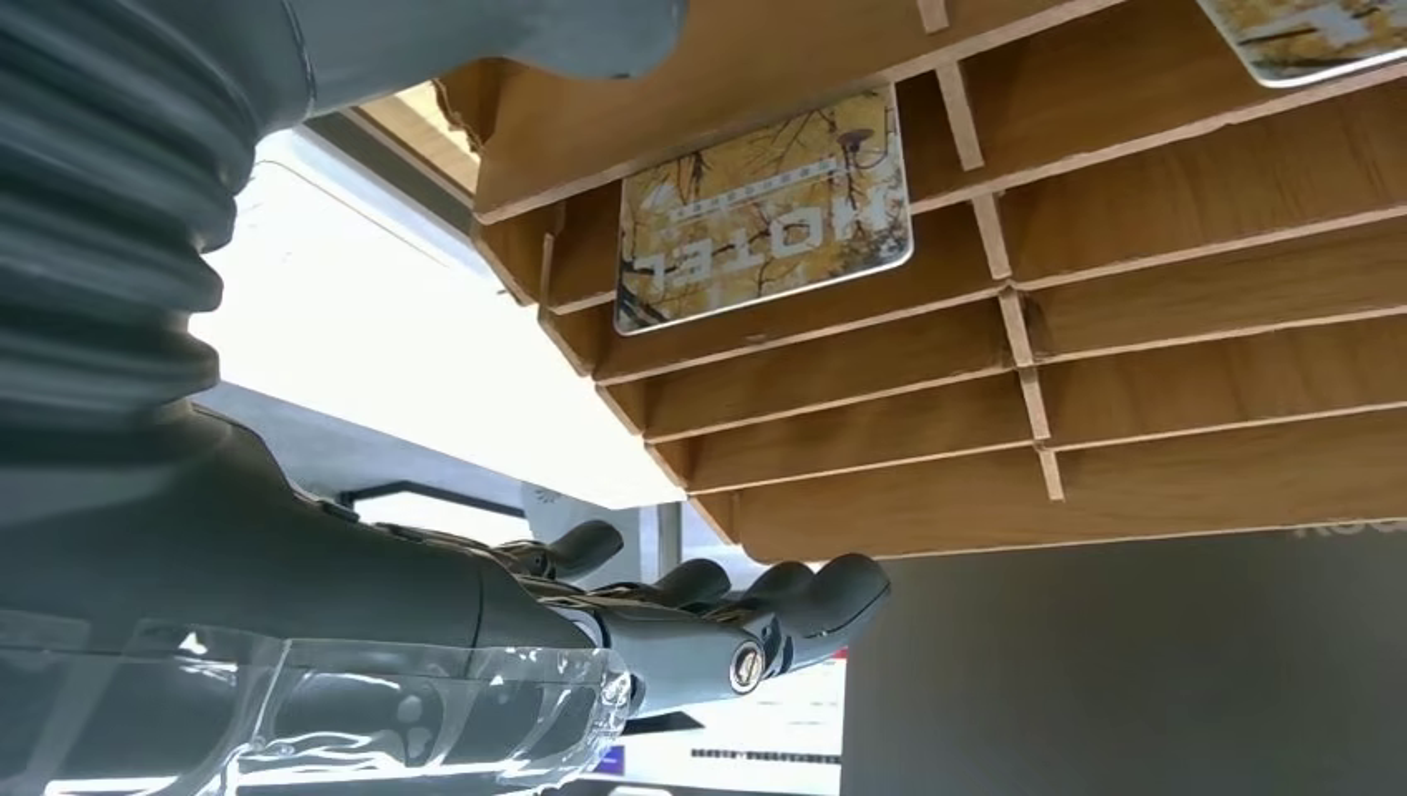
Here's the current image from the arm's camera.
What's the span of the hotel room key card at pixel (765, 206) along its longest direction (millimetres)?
53
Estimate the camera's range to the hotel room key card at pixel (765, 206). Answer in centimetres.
12.0
